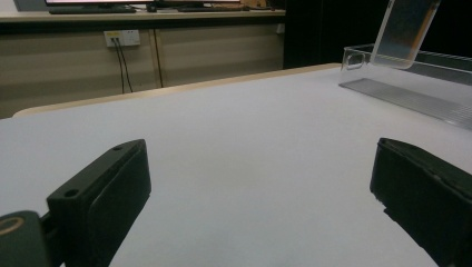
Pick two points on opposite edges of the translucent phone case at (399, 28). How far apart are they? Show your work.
Actual size ≈ 7.1 cm
Edges: (381, 22), (423, 37)
Apparent size = √((423 − 381)² + (37 − 22)²) = 45 px
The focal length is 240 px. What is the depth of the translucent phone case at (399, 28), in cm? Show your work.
Depth = focal length × actual size / apparent size = 240 × 7.1 / 45 = 37.9 cm
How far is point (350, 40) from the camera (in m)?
1.196
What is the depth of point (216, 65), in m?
1.674
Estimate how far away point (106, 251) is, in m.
0.068
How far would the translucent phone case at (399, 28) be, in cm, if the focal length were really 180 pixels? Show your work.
Depth = focal length × actual size / apparent size = 180 × 7.1 / 45 = 28.4 cm
